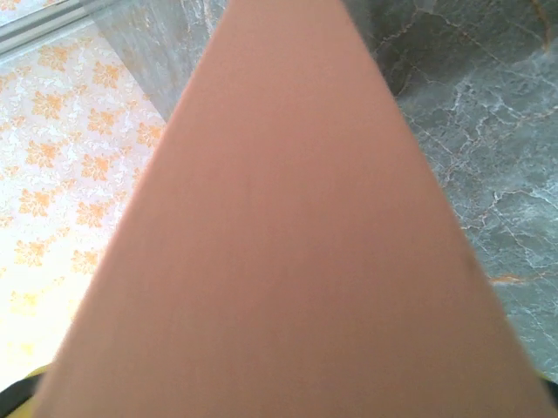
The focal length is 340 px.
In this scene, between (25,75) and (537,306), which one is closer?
(537,306)

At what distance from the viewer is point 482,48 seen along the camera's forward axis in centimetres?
10.9

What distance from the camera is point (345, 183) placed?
75 mm

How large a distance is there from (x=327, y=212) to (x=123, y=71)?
754mm

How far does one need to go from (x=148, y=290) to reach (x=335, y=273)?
3.5 centimetres

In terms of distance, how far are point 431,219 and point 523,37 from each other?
0.070m

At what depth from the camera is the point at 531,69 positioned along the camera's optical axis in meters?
0.102

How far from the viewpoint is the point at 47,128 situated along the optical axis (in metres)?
0.640

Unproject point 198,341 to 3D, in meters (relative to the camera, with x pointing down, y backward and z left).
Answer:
(0.023, -0.058, 0.014)

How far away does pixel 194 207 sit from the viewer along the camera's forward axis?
69mm

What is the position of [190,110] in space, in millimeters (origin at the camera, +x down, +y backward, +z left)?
(-23, -82, 22)

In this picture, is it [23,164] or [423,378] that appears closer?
[423,378]

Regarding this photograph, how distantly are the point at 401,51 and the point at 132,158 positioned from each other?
0.664 m

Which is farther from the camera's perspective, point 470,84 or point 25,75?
point 25,75

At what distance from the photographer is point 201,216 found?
6.8cm

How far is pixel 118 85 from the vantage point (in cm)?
68.6

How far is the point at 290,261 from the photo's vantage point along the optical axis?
0.065 meters

